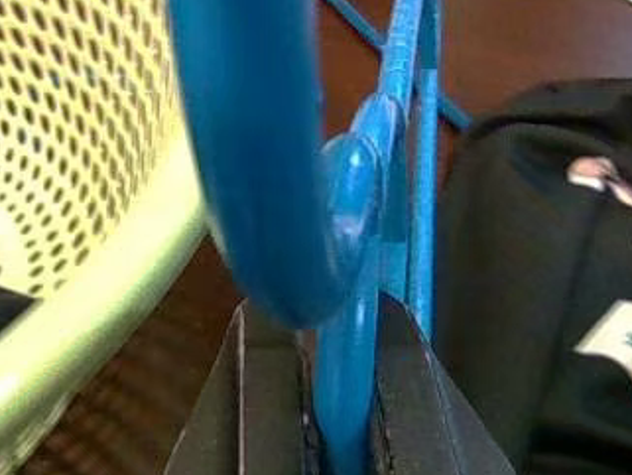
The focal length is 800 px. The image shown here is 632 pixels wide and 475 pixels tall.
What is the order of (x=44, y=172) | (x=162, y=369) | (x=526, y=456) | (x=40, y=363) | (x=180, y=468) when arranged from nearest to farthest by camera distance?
(x=180, y=468), (x=40, y=363), (x=526, y=456), (x=162, y=369), (x=44, y=172)

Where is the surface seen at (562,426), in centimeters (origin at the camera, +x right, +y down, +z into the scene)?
(6.0, 4.6, 20.8)

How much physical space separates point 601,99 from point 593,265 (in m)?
0.08

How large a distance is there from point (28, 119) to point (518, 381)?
205mm

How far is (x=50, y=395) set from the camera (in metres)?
0.12

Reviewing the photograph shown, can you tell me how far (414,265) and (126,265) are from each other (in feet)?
0.18

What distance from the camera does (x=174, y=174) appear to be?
155 mm

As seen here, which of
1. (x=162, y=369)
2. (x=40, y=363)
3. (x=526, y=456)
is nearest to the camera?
(x=40, y=363)

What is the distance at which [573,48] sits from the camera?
37.4 cm

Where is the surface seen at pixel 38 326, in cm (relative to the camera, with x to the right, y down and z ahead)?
(-4.3, 1.3, 12.3)

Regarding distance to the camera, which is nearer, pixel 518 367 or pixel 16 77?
pixel 518 367

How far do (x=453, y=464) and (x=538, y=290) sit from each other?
167mm

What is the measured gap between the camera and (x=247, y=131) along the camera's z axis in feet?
0.16

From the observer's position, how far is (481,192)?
263 millimetres

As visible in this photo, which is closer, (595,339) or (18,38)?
(595,339)

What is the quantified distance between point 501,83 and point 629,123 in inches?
2.86

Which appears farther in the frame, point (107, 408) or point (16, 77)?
point (16, 77)

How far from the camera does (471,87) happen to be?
0.35 meters

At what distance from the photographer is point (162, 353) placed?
25.6cm

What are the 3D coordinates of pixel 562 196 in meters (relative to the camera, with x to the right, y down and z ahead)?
(0.075, -0.014, 0.257)

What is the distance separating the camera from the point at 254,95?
0.05 meters

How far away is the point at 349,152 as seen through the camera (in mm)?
77

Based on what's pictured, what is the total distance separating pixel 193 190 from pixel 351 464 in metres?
0.09
